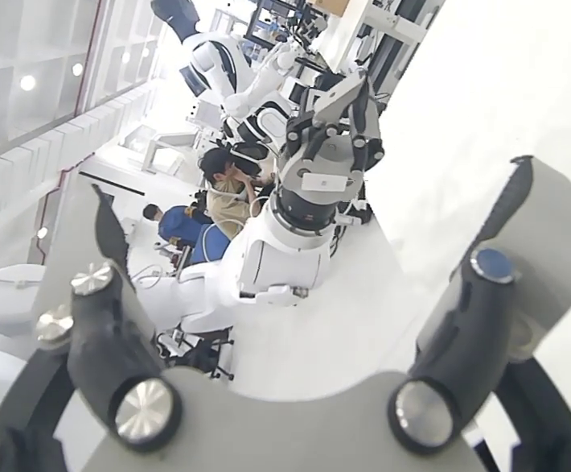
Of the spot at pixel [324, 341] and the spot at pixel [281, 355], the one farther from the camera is the spot at pixel [281, 355].
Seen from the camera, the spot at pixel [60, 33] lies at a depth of sixteen feet.
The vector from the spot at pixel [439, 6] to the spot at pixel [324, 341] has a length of seven feet.
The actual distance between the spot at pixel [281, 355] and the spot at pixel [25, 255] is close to seventeen feet.
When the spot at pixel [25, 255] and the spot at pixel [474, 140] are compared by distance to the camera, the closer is the spot at pixel [474, 140].
